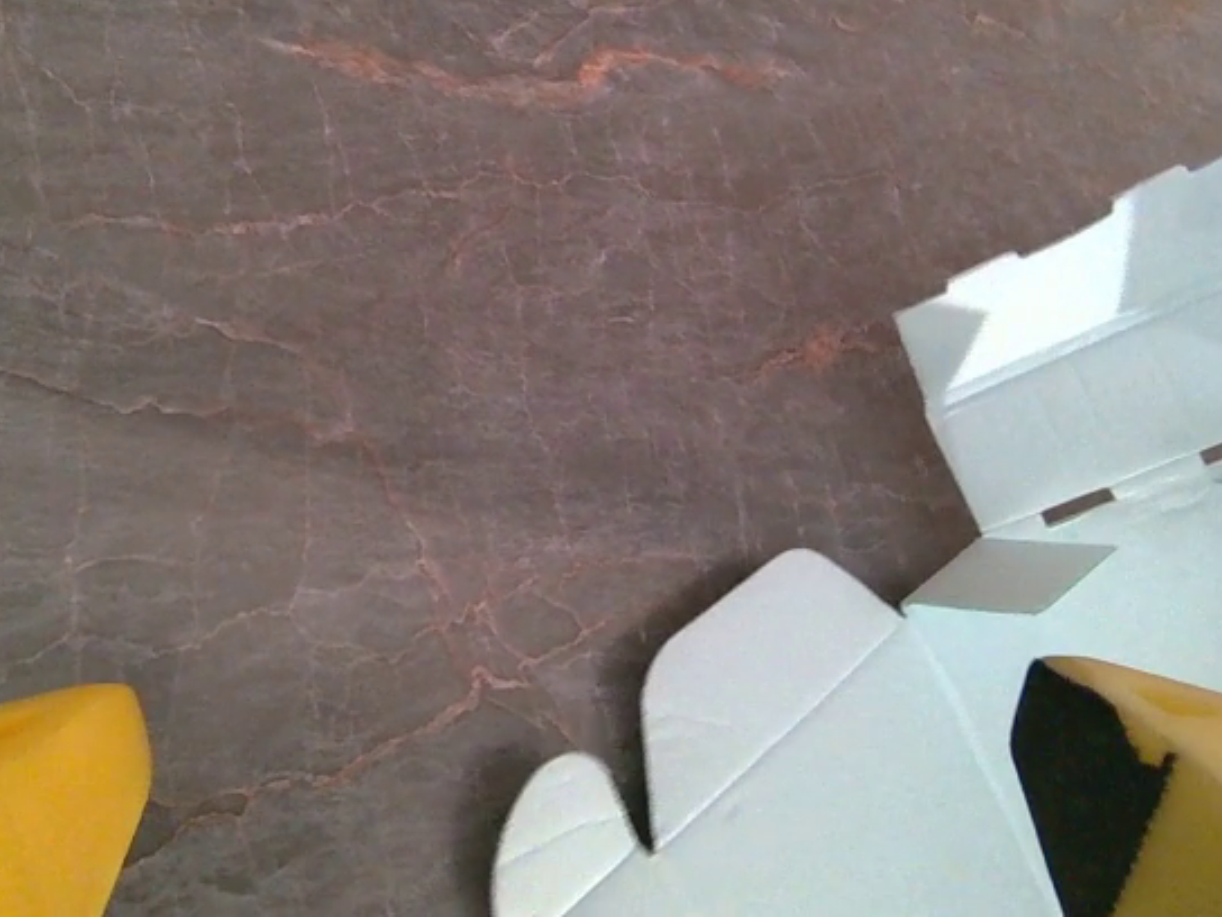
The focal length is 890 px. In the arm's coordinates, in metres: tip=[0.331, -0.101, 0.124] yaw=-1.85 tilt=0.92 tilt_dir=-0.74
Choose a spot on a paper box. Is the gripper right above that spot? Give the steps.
Paper box: pixel (1108, 376)
Where the gripper would land: (319, 703)
Offset right in the picture: about 0.195 m
Offset up in the picture: about 0.083 m
Picture right, in the arm's axes = (cos(yaw), sin(yaw)) = (cos(-1.85), sin(-1.85)) = (-0.276, -0.961)
Picture up, in the arm's axes = (-sin(yaw), cos(yaw)) = (0.961, -0.276)
Move = offset right * picture right + offset up * picture up = 0.195 * (-0.276, -0.961) + 0.083 * (0.961, -0.276) = (0.026, -0.210) m
Goal = tip + move = (0.331, -0.101) + (0.026, -0.210) = (0.357, -0.311) m
Distance to move = sqrt(0.026^2 + (-0.210)^2) = 0.212 m
Lined up (within 0.02 m)? 0.212 >= 0.02, so no
